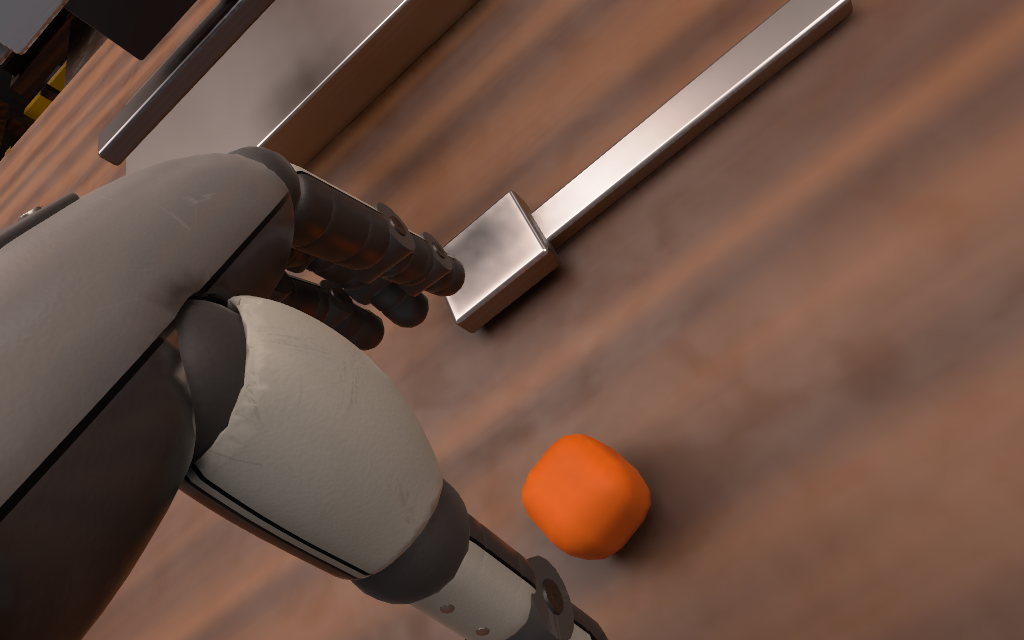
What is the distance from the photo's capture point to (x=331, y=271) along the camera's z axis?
16.7 cm

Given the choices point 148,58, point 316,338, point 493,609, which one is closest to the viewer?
point 316,338

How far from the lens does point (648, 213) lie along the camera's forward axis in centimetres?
24.0

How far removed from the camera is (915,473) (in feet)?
0.54

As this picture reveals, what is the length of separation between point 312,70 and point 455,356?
199 mm

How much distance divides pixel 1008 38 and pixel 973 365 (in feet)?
0.33

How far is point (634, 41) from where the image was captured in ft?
0.91

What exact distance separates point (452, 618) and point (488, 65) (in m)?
0.28

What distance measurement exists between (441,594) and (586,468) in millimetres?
91

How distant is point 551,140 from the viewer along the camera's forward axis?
0.28m

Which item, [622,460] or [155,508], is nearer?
[155,508]

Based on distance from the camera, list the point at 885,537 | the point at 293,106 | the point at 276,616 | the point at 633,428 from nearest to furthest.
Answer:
the point at 885,537 < the point at 633,428 < the point at 276,616 < the point at 293,106

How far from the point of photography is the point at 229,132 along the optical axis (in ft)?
1.29

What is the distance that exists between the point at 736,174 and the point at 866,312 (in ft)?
0.21

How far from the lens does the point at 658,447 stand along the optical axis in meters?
0.20

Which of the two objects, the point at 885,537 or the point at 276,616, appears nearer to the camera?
the point at 885,537

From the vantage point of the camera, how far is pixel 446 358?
267 mm

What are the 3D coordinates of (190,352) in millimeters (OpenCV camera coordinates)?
(-34, 3, 71)

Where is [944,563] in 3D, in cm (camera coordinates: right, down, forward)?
(10.0, 5.6, 15.5)

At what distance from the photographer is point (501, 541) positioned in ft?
0.35

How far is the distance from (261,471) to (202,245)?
0.03 metres

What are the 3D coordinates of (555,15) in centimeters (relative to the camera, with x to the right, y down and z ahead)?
(2.0, -14.1, 31.2)
